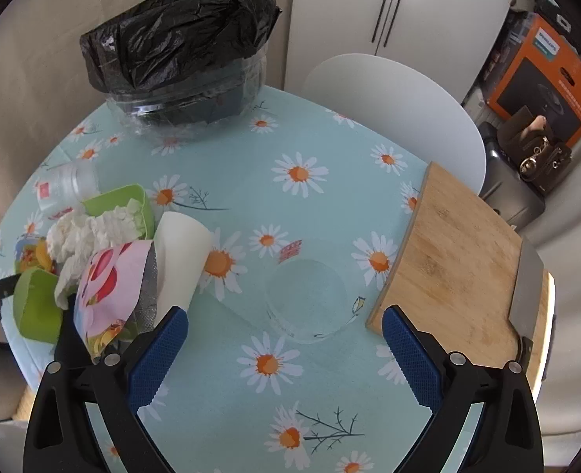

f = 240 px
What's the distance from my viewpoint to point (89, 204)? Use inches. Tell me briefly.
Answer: Estimated at 7.6 inches.
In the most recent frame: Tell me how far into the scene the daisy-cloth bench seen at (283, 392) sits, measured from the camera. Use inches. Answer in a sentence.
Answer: The camera is 7.0 inches from the daisy-cloth bench seen at (283, 392).
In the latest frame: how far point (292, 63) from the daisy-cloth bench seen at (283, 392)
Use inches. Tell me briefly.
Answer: Roughly 61.5 inches.
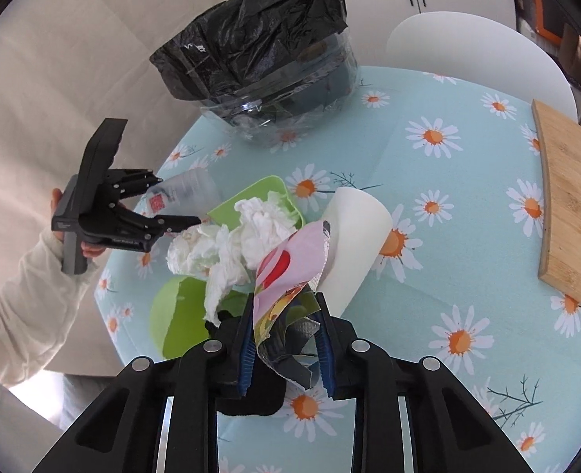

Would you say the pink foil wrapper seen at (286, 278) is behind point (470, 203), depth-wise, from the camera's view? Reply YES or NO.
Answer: NO
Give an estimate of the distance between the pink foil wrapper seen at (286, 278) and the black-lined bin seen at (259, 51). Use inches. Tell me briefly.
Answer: 7.3 inches
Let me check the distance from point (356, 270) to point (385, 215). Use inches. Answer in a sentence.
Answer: They're about 1.9 inches apart.
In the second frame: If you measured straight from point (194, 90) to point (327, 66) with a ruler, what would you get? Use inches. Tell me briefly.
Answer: approx 5.6 inches
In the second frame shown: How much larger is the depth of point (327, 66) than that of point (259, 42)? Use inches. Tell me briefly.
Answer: 2.0 inches, approximately.
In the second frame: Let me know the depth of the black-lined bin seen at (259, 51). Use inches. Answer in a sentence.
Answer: The camera is 6.3 inches from the black-lined bin seen at (259, 51).
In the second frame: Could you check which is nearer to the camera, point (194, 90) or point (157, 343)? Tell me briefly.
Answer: Point (157, 343), I think.
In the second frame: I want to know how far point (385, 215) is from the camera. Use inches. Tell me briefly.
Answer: Estimated at 6.5 inches.
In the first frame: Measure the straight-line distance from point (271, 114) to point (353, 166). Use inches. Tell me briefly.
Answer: Roughly 5.6 inches.
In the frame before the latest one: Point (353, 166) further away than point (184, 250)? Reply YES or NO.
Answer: YES
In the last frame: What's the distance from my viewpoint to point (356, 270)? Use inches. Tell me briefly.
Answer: About 6.0 inches.
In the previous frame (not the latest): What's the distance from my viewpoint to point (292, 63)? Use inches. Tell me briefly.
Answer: Roughly 47.0 inches.
